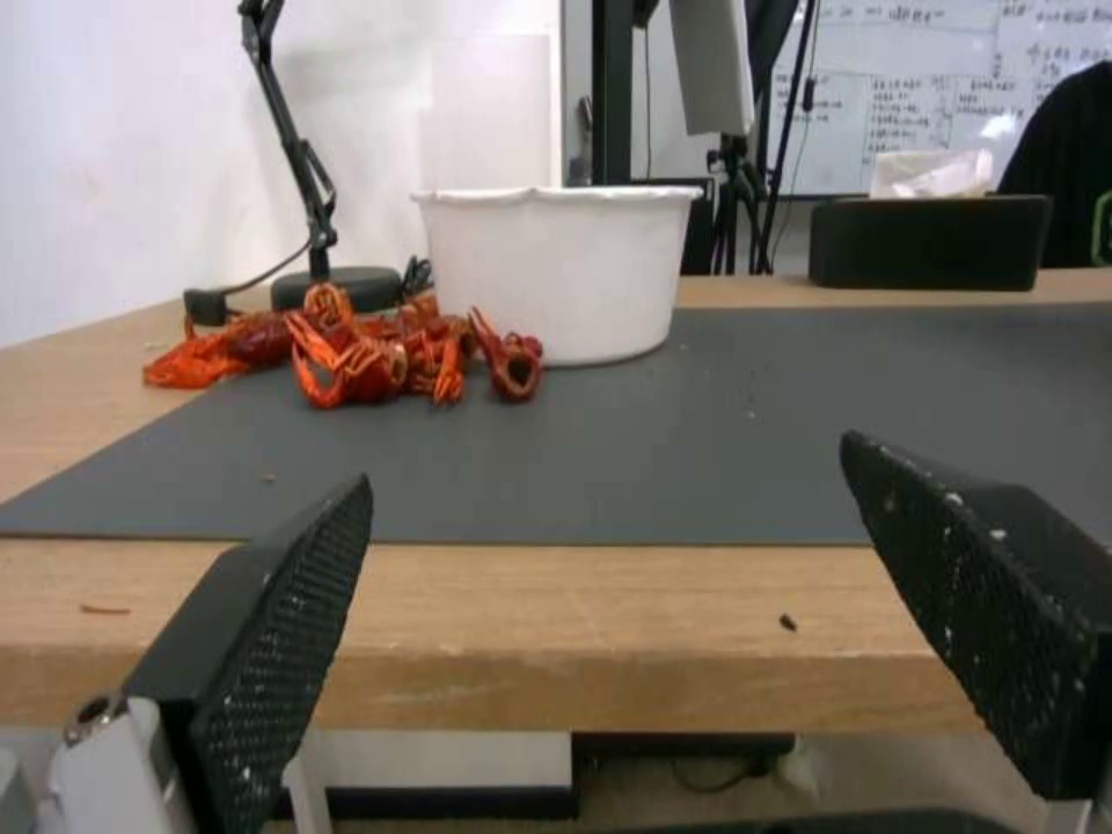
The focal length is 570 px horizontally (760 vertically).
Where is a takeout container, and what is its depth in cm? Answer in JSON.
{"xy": [573, 268], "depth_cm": 36.7}
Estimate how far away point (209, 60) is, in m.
0.74
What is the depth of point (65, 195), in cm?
78.4
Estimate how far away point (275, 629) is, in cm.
8.1
